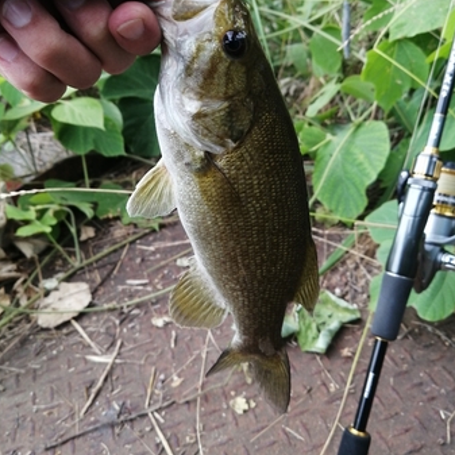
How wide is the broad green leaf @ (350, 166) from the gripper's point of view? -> 6.6 centimeters.
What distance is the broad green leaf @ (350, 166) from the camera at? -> 74.9 centimeters.
